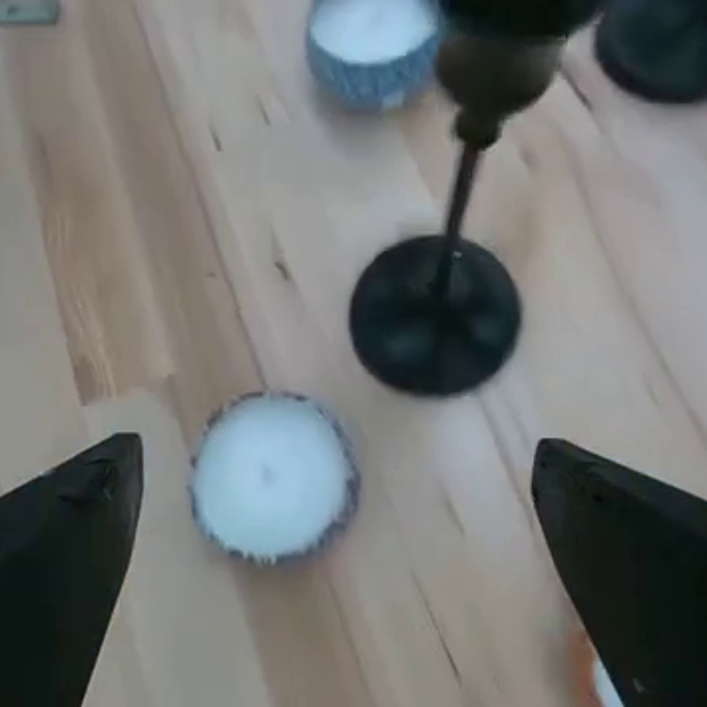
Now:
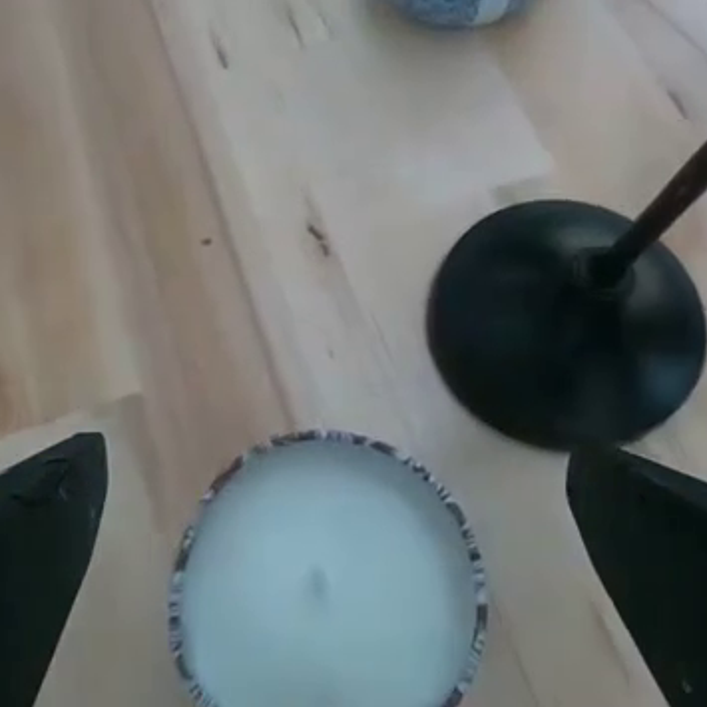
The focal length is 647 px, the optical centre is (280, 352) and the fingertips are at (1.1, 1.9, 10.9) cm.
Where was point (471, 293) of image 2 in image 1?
[373, 300]
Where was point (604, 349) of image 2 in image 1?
[455, 331]
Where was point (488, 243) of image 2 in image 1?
[385, 267]
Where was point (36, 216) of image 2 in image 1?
[104, 262]
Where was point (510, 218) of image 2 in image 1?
[403, 249]
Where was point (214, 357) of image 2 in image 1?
[216, 349]
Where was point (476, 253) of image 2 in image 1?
[378, 274]
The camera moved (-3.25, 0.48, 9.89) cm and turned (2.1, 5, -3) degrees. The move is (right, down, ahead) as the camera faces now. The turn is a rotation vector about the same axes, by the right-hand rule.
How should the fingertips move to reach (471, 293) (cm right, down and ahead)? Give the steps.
Same point in image 1: (373, 300)
Lens distortion: small
With the camera's turn undone = (373, 300) rotated by (-2.1, -5, 3) degrees = (318, 328)
Parallax in x = 318 - 471 = -153 px
Pixels from centre = 318 - 280 = 38 px
Depth = (focal length · move right - pixels from centre · move ahead) / parallax = (647 · (-3.25) - 38 · 9.89) / (-153) = (-2102.75 - 375.82) / (-153) = -2478.57 / (-153) = 16.2 cm
Right of the camera = (x - centre x) · depth / focal length = (471 - 280) · 16.2 / 647 = 4.8 cm
Down from the camera = (y - centre y) · depth / focal length = (293 - 352) · 16.2 / 647 = -1.5 cm
Offset = (right, down, depth) - fingertips = (4.8, -1.5, 16.2) - (1.1, 1.9, 10.9) = (3.7, -3.4, 5.3) cm
Between the fingers? no
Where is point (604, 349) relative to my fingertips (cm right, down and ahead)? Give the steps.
Same point in image 1: (455, 331)
Lens distortion: small
With the camera's turn undone = (455, 331) rotated by (-2.1, -5, 3) degrees = (396, 362)
Parallax in x = 396 - 604 = -208 px
Pixels from centre = 396 - 280 = 116 px
Depth = (focal length · move right - pixels from centre · move ahead) / parallax = (647 · (-3.25) - 116 · 9.89) / (-208) = (-2102.75 - 1147.24) / (-208) = -3249.99 / (-208) = 15.6 cm
Right of the camera = (x - centre x) · depth / focal length = (604 - 280) · 15.6 / 647 = 7.8 cm
Down from the camera = (y - centre y) · depth / focal length = (349 - 352) · 15.6 / 647 = -0.1 cm
Offset = (right, down, depth) - fingertips = (7.8, -0.1, 15.6) - (1.1, 1.9, 10.9) = (6.7, -2.0, 4.7) cm
Between the fingers? no
